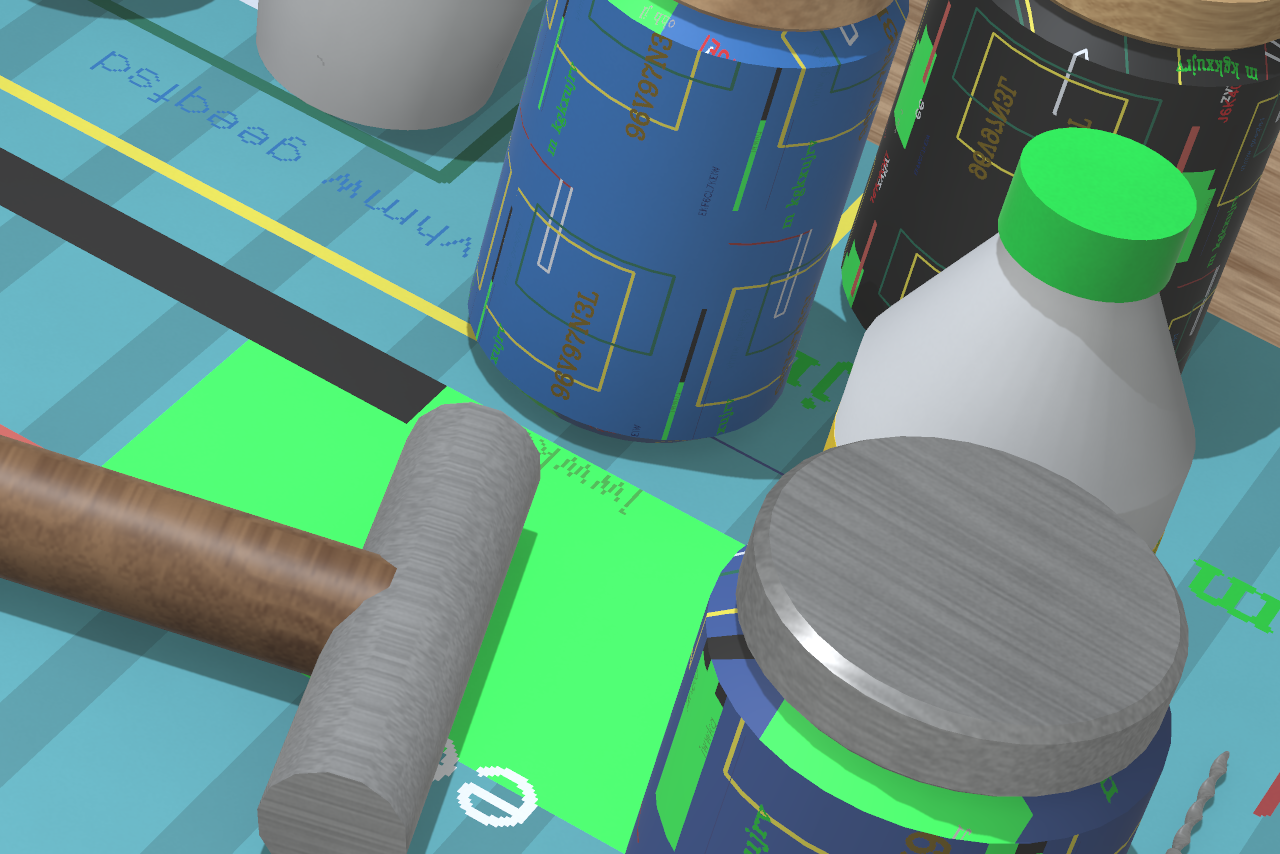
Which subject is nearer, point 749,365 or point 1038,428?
point 1038,428

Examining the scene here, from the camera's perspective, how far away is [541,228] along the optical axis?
841 millimetres

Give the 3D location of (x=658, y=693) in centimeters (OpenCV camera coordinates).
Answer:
(0.3, 5.0, 80.9)

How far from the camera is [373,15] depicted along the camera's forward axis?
0.91 metres

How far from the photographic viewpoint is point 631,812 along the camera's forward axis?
30.81 inches

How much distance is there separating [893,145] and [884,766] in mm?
270

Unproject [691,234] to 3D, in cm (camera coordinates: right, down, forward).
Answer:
(1.0, -3.7, 82.6)

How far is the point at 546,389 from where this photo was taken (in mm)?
856

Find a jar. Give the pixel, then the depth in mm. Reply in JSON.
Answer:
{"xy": [922, 667], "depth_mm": 643}

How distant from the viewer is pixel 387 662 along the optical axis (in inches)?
29.87

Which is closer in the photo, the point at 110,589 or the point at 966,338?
the point at 966,338

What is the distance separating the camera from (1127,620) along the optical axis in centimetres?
66.3

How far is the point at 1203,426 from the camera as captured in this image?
916 mm

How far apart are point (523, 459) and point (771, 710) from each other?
174mm

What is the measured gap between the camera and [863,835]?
0.65 m

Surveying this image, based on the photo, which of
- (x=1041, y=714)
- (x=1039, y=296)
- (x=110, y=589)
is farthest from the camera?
(x=110, y=589)

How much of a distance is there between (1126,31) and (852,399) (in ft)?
0.48

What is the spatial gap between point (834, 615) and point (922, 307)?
0.288 feet
